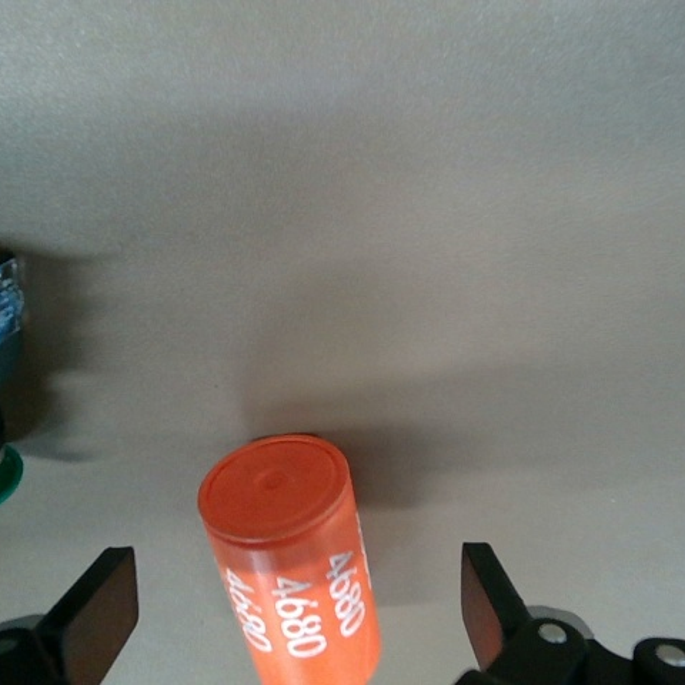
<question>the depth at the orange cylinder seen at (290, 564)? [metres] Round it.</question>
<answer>About 0.15 m.</answer>
